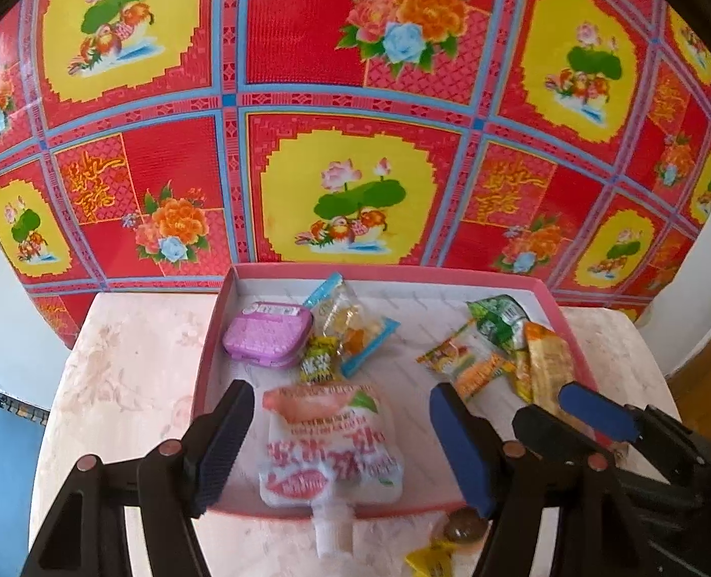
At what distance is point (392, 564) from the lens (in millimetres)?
120

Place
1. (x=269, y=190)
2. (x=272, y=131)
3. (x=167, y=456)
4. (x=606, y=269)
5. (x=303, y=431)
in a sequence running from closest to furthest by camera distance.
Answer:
(x=167, y=456) → (x=303, y=431) → (x=272, y=131) → (x=269, y=190) → (x=606, y=269)

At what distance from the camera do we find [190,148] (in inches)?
6.08

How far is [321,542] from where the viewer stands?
0.307 feet

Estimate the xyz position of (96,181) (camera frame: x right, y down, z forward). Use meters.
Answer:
(-0.177, -0.077, 0.149)

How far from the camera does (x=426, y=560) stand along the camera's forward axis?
0.370 ft

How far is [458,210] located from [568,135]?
0.350ft

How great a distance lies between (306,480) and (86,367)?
0.191 m

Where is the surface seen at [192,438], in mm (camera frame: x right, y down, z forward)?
(-46, 42, 72)

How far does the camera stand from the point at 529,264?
0.256m

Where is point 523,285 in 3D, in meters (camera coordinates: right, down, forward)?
(0.161, -0.005, 0.266)

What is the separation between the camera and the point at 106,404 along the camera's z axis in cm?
15.2

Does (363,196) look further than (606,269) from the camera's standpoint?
No

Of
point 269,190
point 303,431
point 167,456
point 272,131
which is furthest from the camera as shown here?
point 269,190

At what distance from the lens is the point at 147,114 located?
0.431ft

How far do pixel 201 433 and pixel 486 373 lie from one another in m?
0.173

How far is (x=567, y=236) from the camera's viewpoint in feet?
0.764

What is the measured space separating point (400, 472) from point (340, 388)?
5.8cm

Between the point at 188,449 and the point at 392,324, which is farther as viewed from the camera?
the point at 392,324

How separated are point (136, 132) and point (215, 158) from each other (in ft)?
0.187

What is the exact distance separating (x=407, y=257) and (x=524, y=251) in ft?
0.359

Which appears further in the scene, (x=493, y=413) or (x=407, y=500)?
(x=493, y=413)

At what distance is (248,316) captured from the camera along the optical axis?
20.2cm
